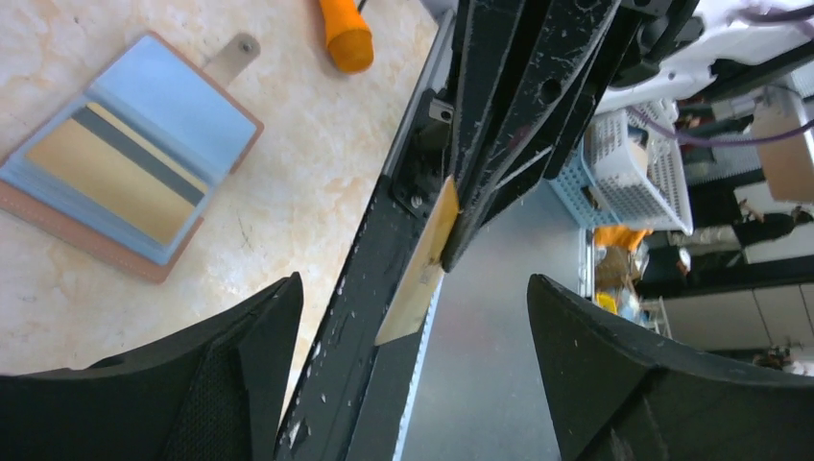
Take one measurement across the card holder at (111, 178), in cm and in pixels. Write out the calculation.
Actual span ≈ 15.0 cm
Edge pixels: (69, 242), (188, 61)
Span in pixels = sqrt((188 - 69)^2 + (242 - 61)^2) = 217 px
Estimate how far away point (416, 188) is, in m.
0.488
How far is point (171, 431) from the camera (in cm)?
6.9
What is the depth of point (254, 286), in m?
0.324
